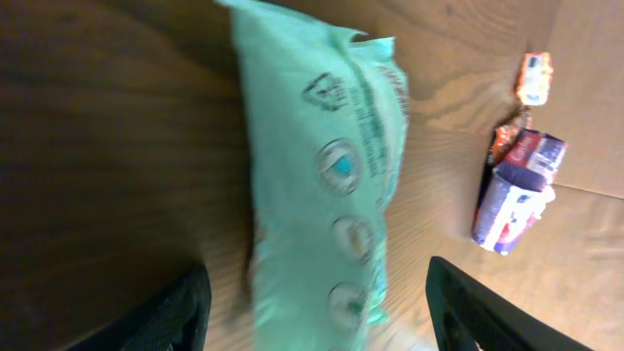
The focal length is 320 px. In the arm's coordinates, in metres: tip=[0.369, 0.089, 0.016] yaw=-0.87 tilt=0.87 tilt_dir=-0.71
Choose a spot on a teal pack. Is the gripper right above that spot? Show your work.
Teal pack: at (326, 82)
Where the gripper would land: (308, 290)
Error right in the picture ≈ 0.001 m
Error up in the picture ≈ 0.060 m
Picture right, in the arm's axes = (cos(yaw), sin(yaw)) = (cos(-0.87), sin(-0.87)) = (0.645, -0.764)
Picture up, in the arm's axes = (-sin(yaw), cos(yaw)) = (0.764, 0.645)
Move = error right × picture right + error up × picture up = 0.001 × (0.645, -0.764) + 0.060 × (0.764, 0.645) = (0.046, 0.038) m
Target = tip + move = (0.369, 0.089) + (0.046, 0.038) = (0.415, 0.127) m
Distance to move = √(0.046² + 0.038²) = 0.060 m
Lined up (within 0.02 m)? 0.060 ≥ 0.02, so no
